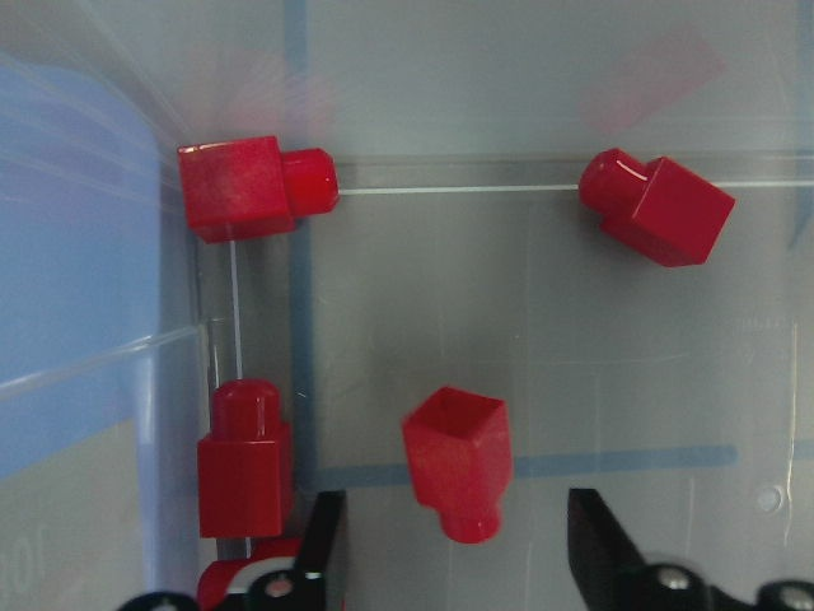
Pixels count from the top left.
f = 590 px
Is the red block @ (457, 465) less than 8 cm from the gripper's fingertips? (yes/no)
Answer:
yes
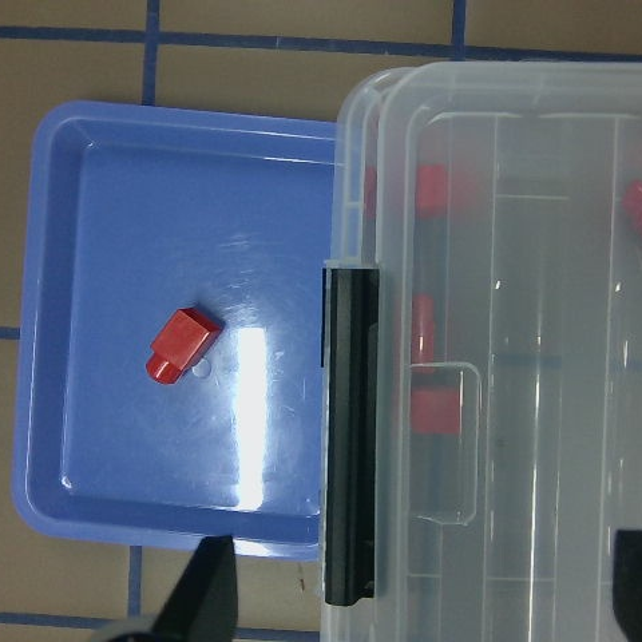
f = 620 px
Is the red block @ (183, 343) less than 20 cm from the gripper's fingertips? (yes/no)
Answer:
no
